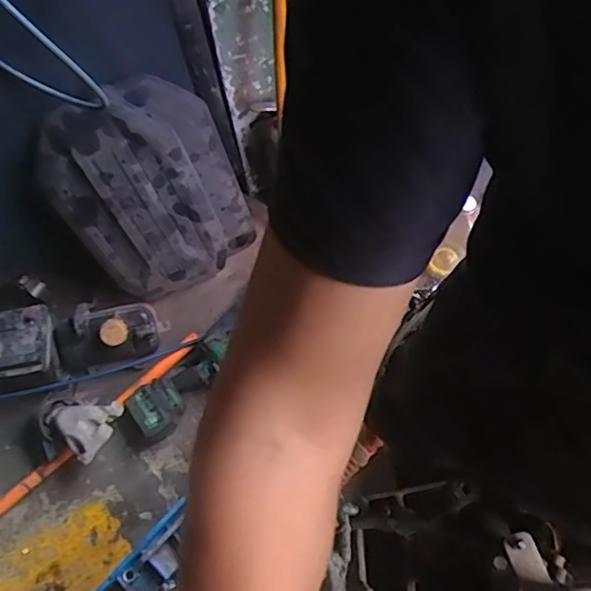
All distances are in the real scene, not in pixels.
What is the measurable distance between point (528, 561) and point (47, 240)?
1.187m

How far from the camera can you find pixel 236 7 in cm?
119.2

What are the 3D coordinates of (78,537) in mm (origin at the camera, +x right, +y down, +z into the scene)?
(-508, 567, 1301)

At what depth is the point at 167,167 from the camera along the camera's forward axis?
4.034ft

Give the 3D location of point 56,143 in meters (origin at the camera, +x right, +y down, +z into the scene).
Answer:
(-0.449, -0.285, 1.044)

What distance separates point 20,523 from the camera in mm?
1328

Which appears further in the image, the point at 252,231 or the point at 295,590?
the point at 252,231

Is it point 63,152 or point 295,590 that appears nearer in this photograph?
point 295,590

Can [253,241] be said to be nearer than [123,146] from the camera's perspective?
No

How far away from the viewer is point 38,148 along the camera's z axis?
104.2 centimetres

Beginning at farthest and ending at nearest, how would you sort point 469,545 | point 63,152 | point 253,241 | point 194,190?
point 253,241, point 194,190, point 63,152, point 469,545

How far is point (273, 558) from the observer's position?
279 mm

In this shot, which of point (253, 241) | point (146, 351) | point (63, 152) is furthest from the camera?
point (253, 241)

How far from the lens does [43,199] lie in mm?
1186

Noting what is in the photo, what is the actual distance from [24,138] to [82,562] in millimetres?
939

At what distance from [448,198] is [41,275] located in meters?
1.417

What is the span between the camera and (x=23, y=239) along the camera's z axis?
1.272 m

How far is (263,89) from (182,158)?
27.2cm

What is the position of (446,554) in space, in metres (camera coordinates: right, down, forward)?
(0.166, 0.284, 0.609)

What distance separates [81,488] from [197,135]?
88.6 centimetres

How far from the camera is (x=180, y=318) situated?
1489 millimetres

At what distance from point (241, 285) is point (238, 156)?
35.9 centimetres

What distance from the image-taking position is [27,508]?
4.379 ft
